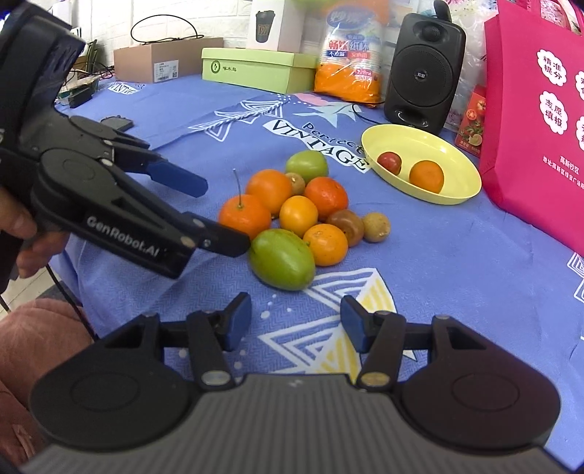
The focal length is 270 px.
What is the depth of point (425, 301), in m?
0.196
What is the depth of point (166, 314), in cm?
16.4
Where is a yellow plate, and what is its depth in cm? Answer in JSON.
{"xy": [414, 145], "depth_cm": 39.7}
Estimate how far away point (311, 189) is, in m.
0.242
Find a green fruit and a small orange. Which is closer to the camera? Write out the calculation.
Green fruit: pixel (280, 259), depth ~ 17.3 cm
Small orange: pixel (327, 242), depth ~ 19.5 cm
Compare the depths: 17.3 < 19.5
Closer: green fruit
